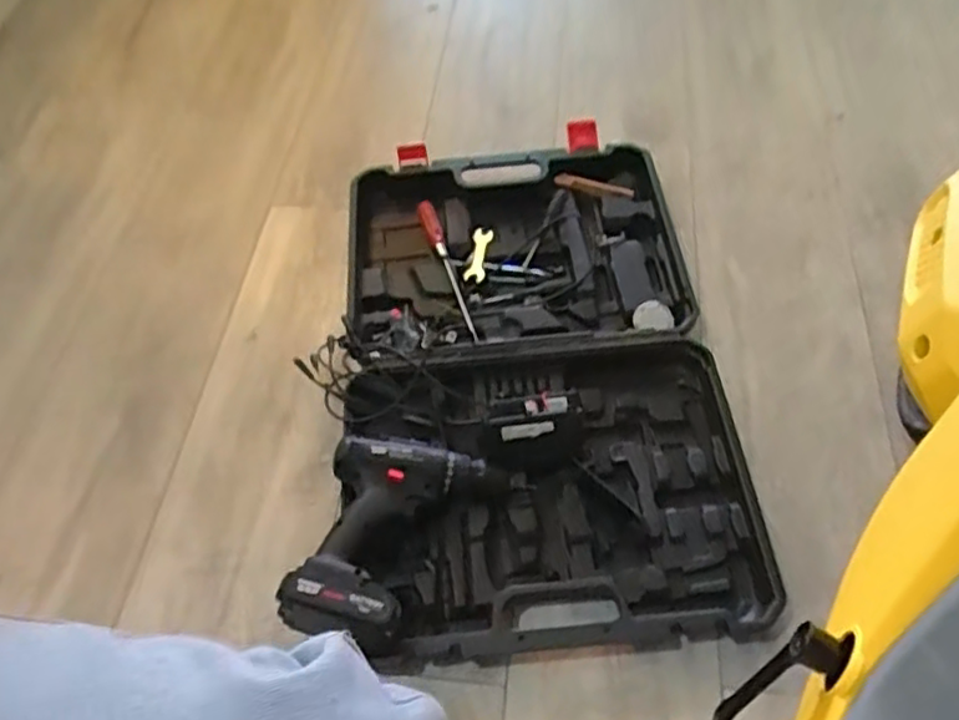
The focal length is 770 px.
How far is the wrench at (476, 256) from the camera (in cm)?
99.8
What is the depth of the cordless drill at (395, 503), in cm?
73.5
